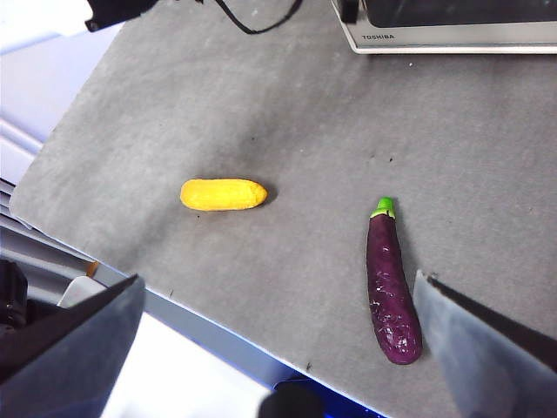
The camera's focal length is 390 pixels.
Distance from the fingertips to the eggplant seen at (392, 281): 25.9 centimeters.
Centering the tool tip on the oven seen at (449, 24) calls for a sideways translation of 17.4 centimeters right.
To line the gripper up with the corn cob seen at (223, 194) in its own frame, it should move 8.0 centimeters left and 9.3 centimeters down.
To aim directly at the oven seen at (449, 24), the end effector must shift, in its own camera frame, up.
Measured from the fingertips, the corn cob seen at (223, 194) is 38.9 centimeters away.
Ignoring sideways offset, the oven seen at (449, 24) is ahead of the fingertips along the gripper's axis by 35.7 centimeters.
